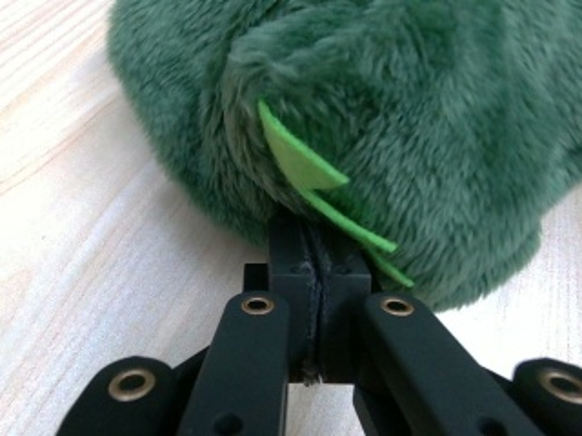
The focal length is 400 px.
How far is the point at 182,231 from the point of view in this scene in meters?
0.12

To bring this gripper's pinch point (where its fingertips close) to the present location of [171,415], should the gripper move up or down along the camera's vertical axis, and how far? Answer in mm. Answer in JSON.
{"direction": "down", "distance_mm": 20}

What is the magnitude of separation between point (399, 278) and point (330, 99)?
3.9 cm

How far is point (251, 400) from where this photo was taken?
5.1 cm

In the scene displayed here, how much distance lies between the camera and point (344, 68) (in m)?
0.08

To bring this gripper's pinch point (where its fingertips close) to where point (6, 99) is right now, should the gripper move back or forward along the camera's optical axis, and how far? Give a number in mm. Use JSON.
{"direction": "forward", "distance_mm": 28}

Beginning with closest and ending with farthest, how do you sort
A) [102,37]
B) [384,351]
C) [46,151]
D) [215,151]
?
[384,351], [215,151], [46,151], [102,37]

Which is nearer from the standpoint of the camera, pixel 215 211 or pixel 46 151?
pixel 215 211

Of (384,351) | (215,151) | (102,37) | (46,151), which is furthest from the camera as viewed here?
(102,37)

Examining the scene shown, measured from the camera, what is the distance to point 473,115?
87 mm

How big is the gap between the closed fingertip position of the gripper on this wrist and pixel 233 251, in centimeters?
2.3

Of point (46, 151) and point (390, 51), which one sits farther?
point (46, 151)

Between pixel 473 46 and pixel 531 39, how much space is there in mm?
16

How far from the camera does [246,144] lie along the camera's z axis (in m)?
0.08

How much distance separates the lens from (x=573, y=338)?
0.410ft

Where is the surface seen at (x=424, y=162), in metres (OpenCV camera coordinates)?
(0.029, -0.012, 0.087)

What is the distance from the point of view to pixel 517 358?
0.12m

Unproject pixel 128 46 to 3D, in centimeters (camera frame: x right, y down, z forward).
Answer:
(-4.6, -4.8, 10.8)

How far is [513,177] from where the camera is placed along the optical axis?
9.1cm

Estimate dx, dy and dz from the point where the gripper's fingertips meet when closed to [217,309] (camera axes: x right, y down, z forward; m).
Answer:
(-0.024, 0.019, 0.000)

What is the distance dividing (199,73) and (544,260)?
0.13 meters

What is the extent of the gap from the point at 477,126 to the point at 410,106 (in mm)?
16

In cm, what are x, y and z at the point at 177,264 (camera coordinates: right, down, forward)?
(-3.5, 1.4, 11.9)

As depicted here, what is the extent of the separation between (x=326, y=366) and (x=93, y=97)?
0.432ft

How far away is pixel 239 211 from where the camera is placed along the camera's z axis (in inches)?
3.73

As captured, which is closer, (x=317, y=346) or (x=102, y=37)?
(x=317, y=346)

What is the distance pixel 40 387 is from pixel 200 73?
0.298 ft
